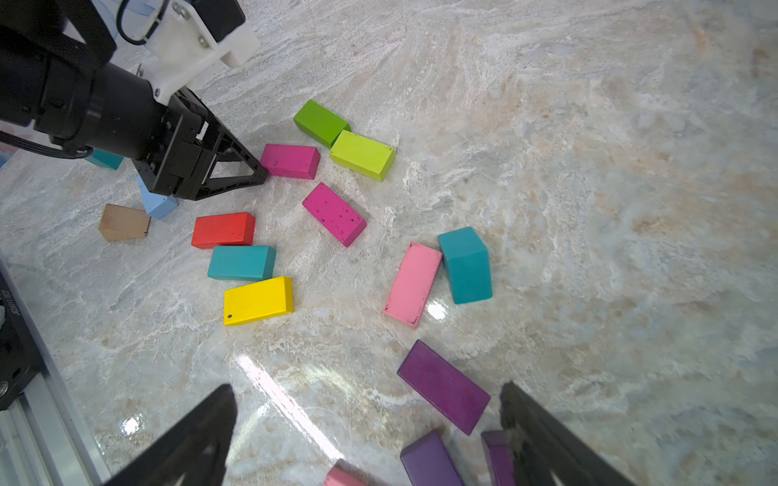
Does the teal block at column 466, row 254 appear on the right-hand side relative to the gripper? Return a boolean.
true
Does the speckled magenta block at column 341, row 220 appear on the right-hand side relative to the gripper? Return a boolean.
false
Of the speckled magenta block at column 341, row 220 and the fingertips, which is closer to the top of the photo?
the speckled magenta block at column 341, row 220
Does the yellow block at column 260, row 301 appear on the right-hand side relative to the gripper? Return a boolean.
false
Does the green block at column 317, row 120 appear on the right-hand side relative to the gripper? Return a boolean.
false
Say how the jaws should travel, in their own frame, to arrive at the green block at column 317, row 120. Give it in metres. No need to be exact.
0.06 to the left, then 0.07 up, then 0.25 forward
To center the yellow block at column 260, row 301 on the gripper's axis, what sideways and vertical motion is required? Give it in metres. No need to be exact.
0.10 to the left, then 0.06 down
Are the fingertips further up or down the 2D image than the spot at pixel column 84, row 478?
up
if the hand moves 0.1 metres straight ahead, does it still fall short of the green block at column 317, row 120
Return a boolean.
true
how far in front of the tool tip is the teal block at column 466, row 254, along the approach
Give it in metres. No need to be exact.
0.12
